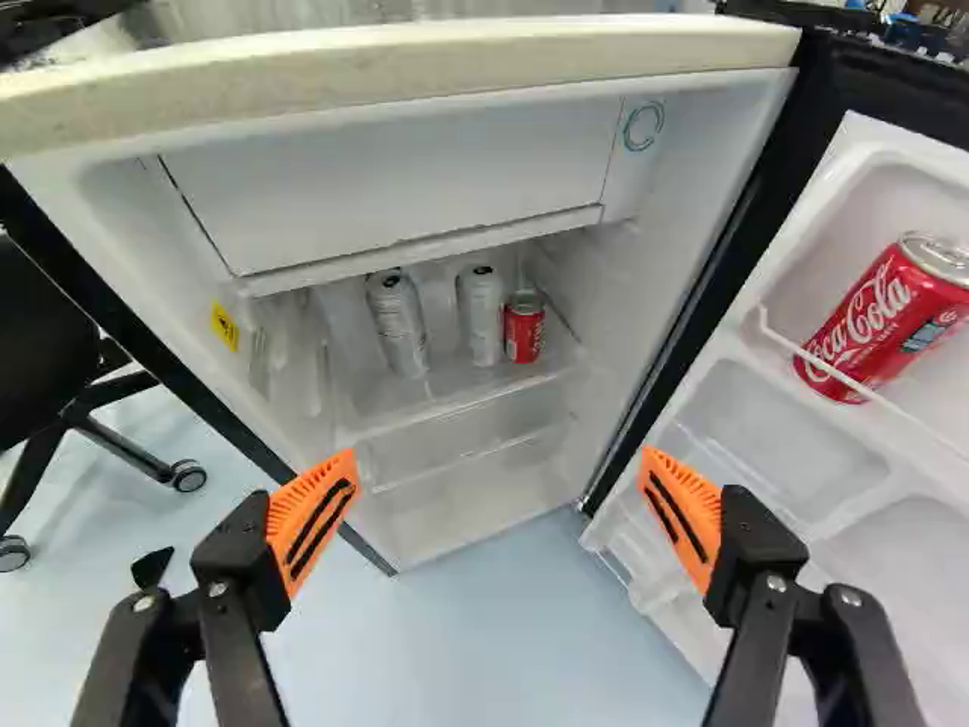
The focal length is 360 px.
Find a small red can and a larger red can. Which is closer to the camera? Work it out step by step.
Small red can: at (523, 327), depth ≈ 50.5 cm
Larger red can: at (892, 318), depth ≈ 19.8 cm
Depths: 19.8 < 50.5
Answer: larger red can
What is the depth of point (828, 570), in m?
0.314
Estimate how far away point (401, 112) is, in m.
0.173
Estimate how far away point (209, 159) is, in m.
0.209
